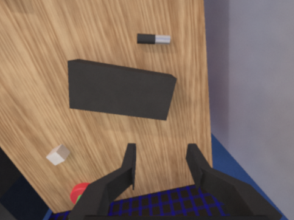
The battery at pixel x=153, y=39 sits twenty-seven centimetres from the camera.
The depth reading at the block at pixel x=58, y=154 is thirty-five centimetres.
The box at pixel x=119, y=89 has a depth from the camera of twenty-seven centimetres.
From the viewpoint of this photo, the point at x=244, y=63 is thirty-seven centimetres away.
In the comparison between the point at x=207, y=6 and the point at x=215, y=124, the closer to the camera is the point at x=207, y=6.
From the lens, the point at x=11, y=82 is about thirty centimetres away.
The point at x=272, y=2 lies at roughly twenty-six centimetres from the camera.
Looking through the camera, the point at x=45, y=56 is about twenty-eight centimetres away.
